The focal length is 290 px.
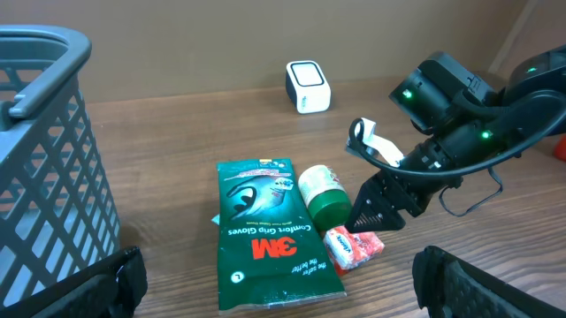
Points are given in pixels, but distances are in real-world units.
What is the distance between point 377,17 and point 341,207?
59.0 centimetres

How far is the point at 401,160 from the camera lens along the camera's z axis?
351 mm

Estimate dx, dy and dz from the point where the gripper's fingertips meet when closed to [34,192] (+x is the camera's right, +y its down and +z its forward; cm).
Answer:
(-17.2, -1.2, 10.1)

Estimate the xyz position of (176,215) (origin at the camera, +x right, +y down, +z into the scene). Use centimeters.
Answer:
(-17.3, 8.8, 45.9)

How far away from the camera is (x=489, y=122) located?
271 mm

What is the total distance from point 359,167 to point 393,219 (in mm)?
245

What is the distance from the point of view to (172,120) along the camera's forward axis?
657mm

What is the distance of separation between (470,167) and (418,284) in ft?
0.716

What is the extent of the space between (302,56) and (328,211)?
1.645 feet

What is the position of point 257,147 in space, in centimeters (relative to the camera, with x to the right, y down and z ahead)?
(-5.5, -2.6, 59.9)

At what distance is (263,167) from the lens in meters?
0.515

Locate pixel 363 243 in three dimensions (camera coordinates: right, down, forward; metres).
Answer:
(0.113, 0.118, 0.407)

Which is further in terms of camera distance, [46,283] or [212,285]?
[212,285]

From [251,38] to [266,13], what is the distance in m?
0.067

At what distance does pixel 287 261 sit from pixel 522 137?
10.68 inches

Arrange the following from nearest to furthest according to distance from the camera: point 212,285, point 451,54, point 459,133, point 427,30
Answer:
point 459,133 < point 212,285 < point 427,30 < point 451,54

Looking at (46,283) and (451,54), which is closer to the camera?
(46,283)

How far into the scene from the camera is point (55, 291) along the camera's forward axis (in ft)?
0.209

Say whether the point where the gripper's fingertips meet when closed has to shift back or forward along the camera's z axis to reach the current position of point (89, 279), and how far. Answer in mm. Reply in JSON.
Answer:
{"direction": "back", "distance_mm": 25}

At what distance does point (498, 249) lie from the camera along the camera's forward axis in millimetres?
443

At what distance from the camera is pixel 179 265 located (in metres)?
0.395

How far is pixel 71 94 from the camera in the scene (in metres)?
0.249

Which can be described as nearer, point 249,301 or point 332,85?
point 249,301

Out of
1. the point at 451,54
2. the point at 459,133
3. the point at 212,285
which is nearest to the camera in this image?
the point at 459,133

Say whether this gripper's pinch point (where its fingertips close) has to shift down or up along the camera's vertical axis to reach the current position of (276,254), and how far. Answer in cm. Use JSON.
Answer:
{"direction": "down", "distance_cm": 8.4}

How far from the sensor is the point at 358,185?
1.744 ft

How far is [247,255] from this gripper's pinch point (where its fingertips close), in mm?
273
